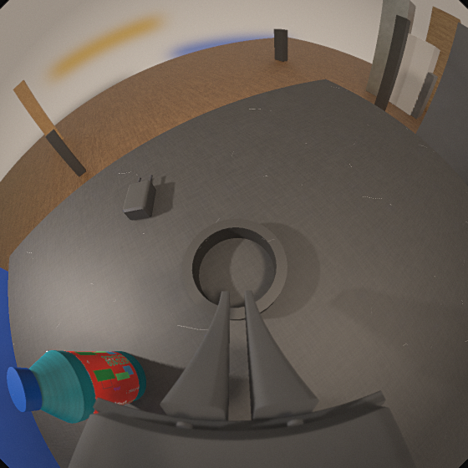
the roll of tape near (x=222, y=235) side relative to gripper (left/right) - Left
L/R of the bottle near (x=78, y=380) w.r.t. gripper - Left
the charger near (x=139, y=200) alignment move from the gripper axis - Left: 4.6 inches / up: 1.9 inches
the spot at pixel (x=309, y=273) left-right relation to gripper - Right
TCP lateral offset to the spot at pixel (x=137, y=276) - Left: 4.4 inches
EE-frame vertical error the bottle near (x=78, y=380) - Down: 1.5 inches
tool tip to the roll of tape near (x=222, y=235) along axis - 3.4 inches
